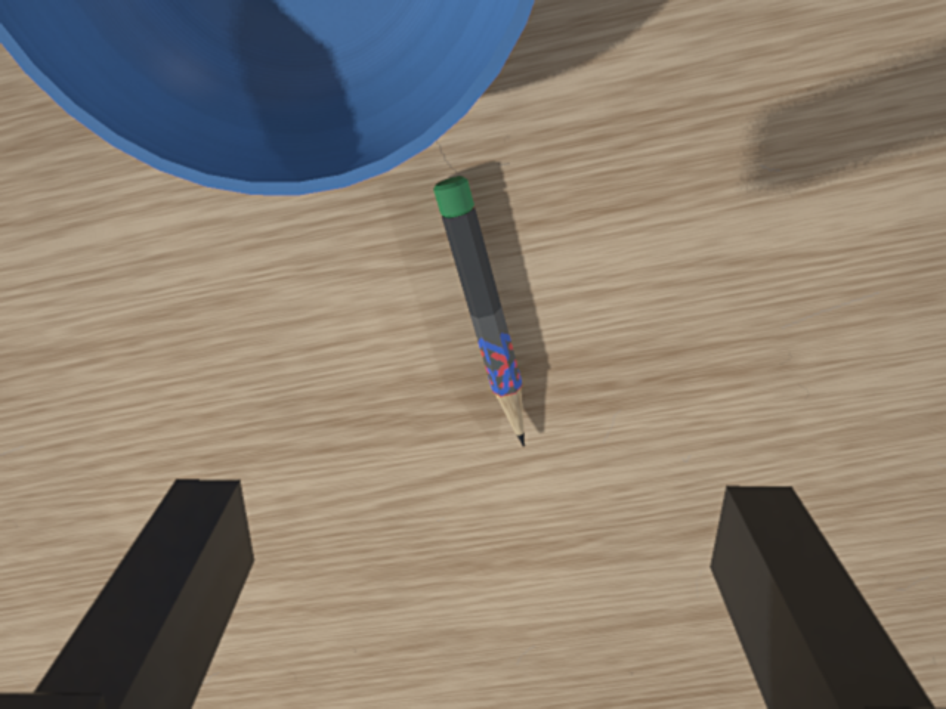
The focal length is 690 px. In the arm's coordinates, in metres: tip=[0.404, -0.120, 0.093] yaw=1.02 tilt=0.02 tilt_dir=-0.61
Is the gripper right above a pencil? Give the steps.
Pencil: pixel (481, 296)
Spot straight below the gripper: (483, 320)
Error right in the image ≈ -0.002 m
Error up in the image ≈ 0.008 m
Image right, in the arm's axes = (cos(yaw), sin(yaw)) = (cos(1.02), sin(1.02)) = (0.523, 0.852)
Image up, in the arm's axes = (-sin(yaw), cos(yaw)) = (-0.852, 0.523)
Move = error right × image right + error up × image up = -0.002 × (0.523, 0.852) + 0.008 × (-0.852, 0.523) = (-0.008, 0.002) m
New position = tip + move = (0.404, -0.120) + (-0.008, 0.002) = (0.396, -0.118) m
Length of the move = √((-0.008)² + 0.002²) = 0.008 m
Lined up (within 0.02 m)? 0.008 < 0.02, so yes
